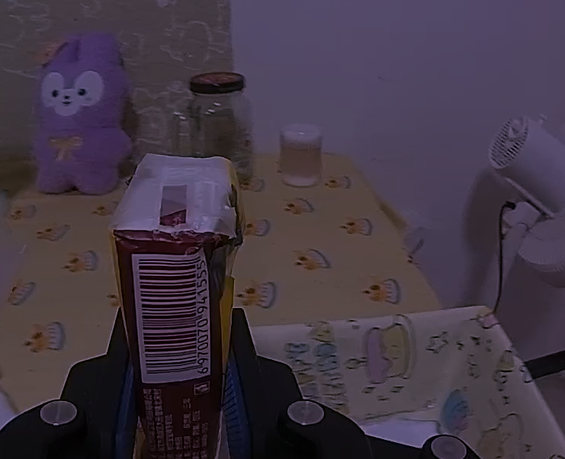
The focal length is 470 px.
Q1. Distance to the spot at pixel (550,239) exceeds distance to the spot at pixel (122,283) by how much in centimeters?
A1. 58.3 cm

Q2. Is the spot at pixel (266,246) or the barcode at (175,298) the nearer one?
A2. The barcode at (175,298)

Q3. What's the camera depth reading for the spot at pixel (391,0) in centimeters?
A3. 65.3 cm

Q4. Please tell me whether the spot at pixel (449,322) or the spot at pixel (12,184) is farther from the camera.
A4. The spot at pixel (12,184)

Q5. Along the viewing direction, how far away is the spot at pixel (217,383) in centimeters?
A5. 9.9 cm

